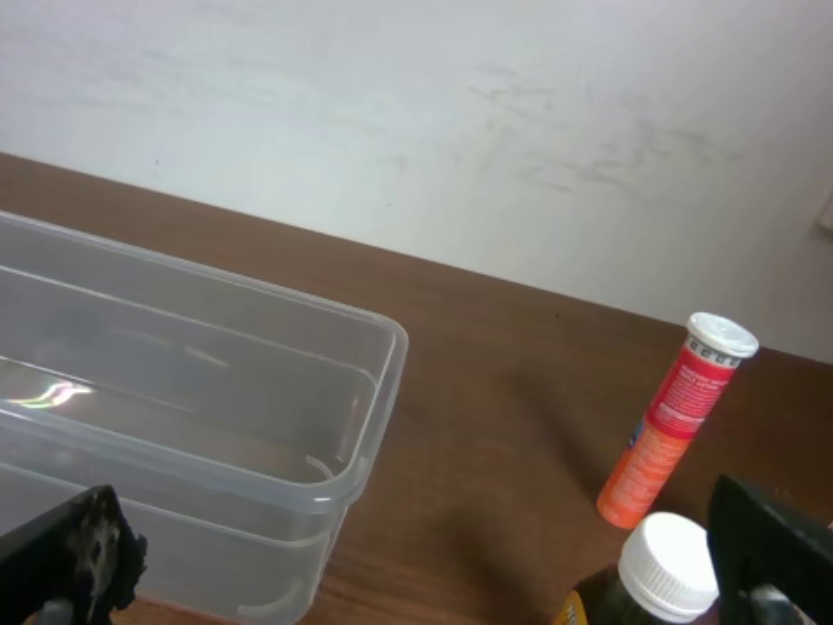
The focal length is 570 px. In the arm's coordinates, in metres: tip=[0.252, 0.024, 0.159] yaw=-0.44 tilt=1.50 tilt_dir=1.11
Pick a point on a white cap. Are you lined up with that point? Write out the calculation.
White cap: at (714, 328)
Where the gripper would land if lowered vertically: below the image
Error right in the image ≈ 0.169 m
Error up in the image ≈ 0.176 m
Image right, in the arm's axes = (cos(yaw), sin(yaw)) = (cos(-0.44), sin(-0.44)) = (0.905, -0.426)
Image up, in the arm's axes = (-sin(yaw), cos(yaw)) = (0.426, 0.905)
Move = error right × image right + error up × image up = 0.169 × (0.905, -0.426) + 0.176 × (0.426, 0.905) = (0.228, 0.087) m
Target = tip + move = (0.252, 0.024) + (0.228, 0.087) = (0.480, 0.111) m
Length of the move = √(0.228² + 0.087²) = 0.244 m
Lined up (within 0.02 m)? 0.244 ≥ 0.02, so no
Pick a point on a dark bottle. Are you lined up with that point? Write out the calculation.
Dark bottle: at (651, 591)
Where the gripper would land if lowered vertically: below the image
Error right in the image ≈ 0.097 m
Error up in the image ≈ 0.047 m
Image right, in the arm's axes = (cos(yaw), sin(yaw)) = (cos(-0.44), sin(-0.44)) = (0.905, -0.426)
Image up, in the arm's axes = (-sin(yaw), cos(yaw)) = (0.426, 0.905)
Move = error right × image right + error up × image up = 0.097 × (0.905, -0.426) + 0.047 × (0.426, 0.905) = (0.108, 0.001) m
Target = tip + move = (0.252, 0.024) + (0.108, 0.001) = (0.360, 0.025) m
Length of the move = √(0.108² + 0.001²) = 0.108 m
Lined up (within 0.02 m)? 0.108 ≥ 0.02, so no
